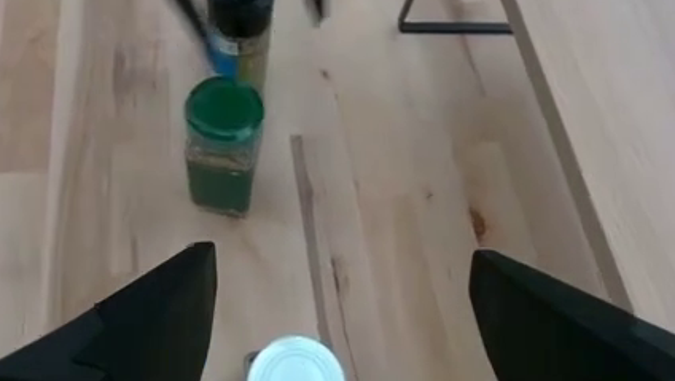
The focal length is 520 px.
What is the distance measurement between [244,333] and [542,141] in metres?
0.297

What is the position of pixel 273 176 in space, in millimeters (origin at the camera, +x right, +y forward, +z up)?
(-50, 390, 11)

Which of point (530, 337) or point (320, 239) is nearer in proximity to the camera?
point (530, 337)

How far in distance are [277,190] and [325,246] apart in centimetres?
5.5

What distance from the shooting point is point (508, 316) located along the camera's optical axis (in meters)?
0.094

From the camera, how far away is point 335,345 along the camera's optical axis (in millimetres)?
348

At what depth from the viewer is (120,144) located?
37.5cm

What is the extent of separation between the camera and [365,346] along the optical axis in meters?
0.352

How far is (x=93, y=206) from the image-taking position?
1.153ft

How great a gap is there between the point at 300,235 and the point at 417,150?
12.4 cm

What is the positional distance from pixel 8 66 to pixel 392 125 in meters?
0.309

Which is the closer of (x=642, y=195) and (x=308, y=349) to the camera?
(x=308, y=349)

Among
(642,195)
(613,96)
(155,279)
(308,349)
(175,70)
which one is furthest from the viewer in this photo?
(175,70)

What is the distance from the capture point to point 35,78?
1.256 ft

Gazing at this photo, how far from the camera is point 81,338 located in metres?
0.064

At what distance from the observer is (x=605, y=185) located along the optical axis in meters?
0.263

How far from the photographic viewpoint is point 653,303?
0.240 meters

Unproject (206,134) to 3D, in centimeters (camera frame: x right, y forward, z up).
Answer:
(-7.2, 27.8, 3.0)

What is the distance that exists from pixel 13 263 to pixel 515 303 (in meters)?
0.338

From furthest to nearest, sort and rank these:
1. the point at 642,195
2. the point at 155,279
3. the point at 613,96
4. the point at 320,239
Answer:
the point at 320,239 → the point at 613,96 → the point at 642,195 → the point at 155,279

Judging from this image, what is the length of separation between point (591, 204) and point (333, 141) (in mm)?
205

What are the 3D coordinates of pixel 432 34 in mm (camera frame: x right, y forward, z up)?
(87, 484, 145)

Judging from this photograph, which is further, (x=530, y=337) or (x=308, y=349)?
(x=308, y=349)
